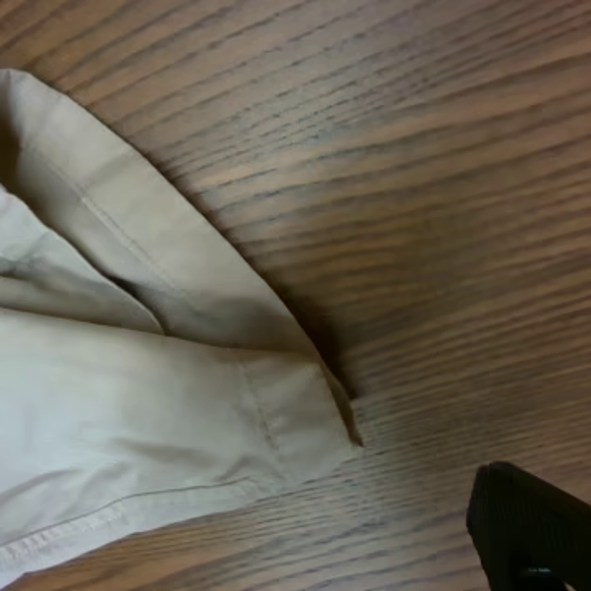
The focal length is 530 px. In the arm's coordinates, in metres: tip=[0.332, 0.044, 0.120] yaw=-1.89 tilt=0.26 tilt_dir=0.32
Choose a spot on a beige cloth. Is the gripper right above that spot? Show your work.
Beige cloth: at (41, 335)
Spot straight below the gripper: (271, 312)
Error right in the picture ≈ -0.093 m
Error up in the picture ≈ -0.012 m
Picture right, in the arm's axes = (cos(yaw), sin(yaw)) = (cos(-1.89), sin(-1.89)) = (-0.314, -0.949)
Picture up, in the arm's axes = (-sin(yaw), cos(yaw)) = (0.949, -0.314)
Move = error right · picture right + error up · picture up = -0.093 · (-0.314, -0.949) + (-0.012) · (0.949, -0.314) = (0.018, 0.092) m
New position = tip + move = (0.332, 0.044) + (0.018, 0.092) = (0.350, 0.136) m
Distance to move = √(0.018² + 0.092²) = 0.094 m
Lined up (within 0.02 m)? 0.094 ≥ 0.02, so no
